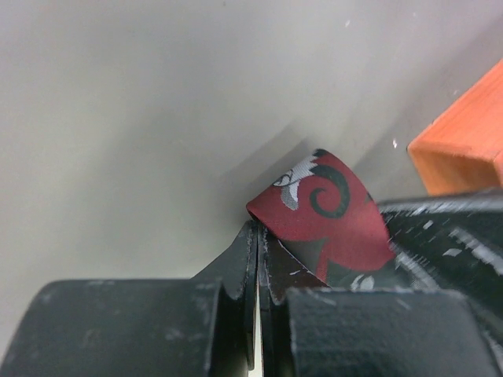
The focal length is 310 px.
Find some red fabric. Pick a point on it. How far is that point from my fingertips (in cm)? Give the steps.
Where the fingertips would meet: pixel (257, 228), depth ~ 14.9 cm
Red fabric: pixel (354, 232), depth ~ 11.8 cm
Ahead = object depth - fingertip depth = 11.8 - 14.9 = -3.1 cm
Right of the fingertips ~ 3.7 cm
Down from the fingertips ~ -0.3 cm
Total distance = sqrt(ahead**2 + right**2 + down**2) = sqrt((-3.1)**2 + 3.7**2 + (-0.3)**2) = 4.8 cm
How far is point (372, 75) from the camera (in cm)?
15.5
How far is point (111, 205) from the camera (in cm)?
12.9
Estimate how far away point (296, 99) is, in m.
0.145
